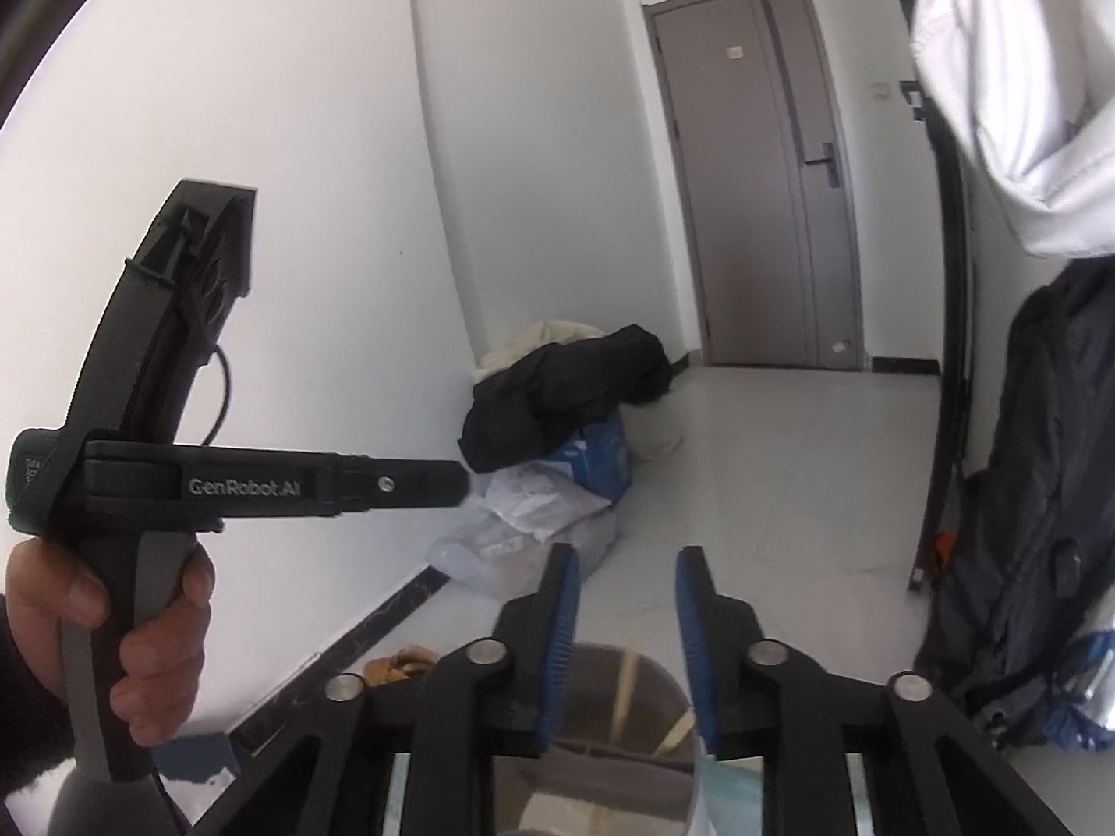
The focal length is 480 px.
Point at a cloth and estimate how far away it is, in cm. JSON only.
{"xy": [561, 387], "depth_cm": 111.1}
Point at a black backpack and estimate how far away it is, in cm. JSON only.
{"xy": [1038, 486], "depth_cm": 20.9}
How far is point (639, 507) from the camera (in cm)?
141.4
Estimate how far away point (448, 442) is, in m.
1.202
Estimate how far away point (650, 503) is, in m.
1.414
